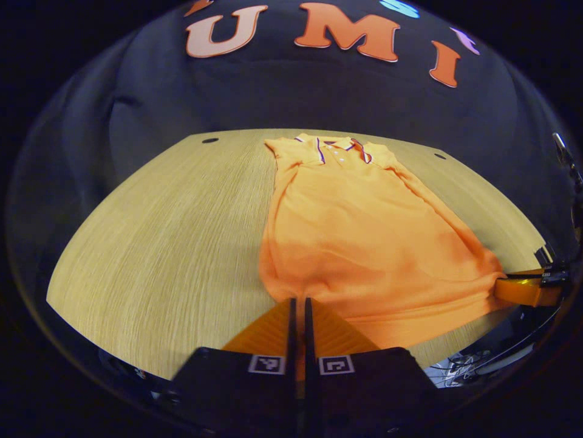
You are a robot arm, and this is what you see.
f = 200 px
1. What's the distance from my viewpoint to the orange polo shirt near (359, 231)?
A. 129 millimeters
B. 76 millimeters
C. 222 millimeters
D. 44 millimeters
C.
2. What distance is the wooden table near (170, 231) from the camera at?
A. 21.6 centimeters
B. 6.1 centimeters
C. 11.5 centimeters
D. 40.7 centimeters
A.
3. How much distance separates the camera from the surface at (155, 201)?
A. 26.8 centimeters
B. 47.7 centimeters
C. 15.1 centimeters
A.
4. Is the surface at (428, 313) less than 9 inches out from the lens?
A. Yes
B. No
A.
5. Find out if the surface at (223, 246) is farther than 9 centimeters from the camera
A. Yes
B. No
A.
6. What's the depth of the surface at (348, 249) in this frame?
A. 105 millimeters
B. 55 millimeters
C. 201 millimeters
C.
